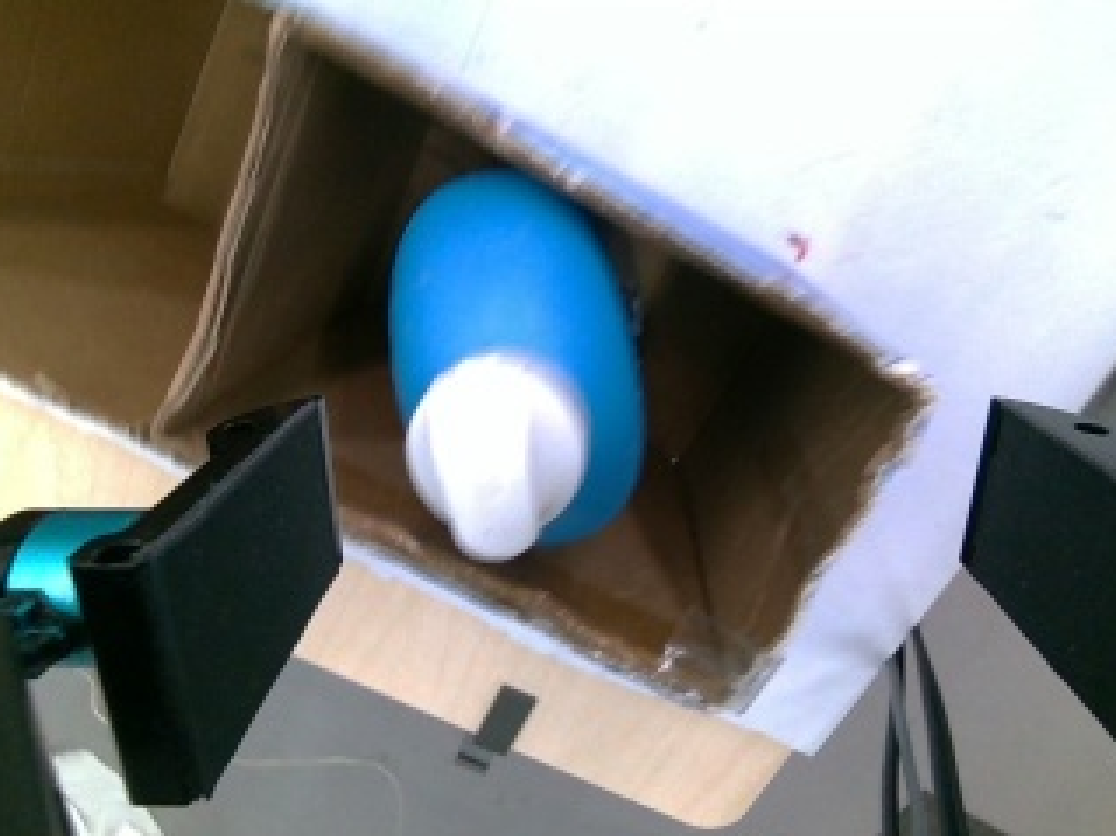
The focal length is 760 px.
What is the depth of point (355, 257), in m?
0.27
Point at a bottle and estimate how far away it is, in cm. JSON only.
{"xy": [519, 334], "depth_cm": 14.8}
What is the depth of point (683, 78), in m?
0.29
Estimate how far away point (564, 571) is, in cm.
20.6
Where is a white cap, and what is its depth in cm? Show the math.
Pixel: (498, 459)
Opposite edges: (438, 515), (554, 380)
Span in pixels = √((554 − 438)² + (515 − 380)²) = 178 px
True span ≈ 3.2 cm
Distance from the camera = focal length × true span / span in pixels = 760 × 3.2 / 178 = 13.7 cm
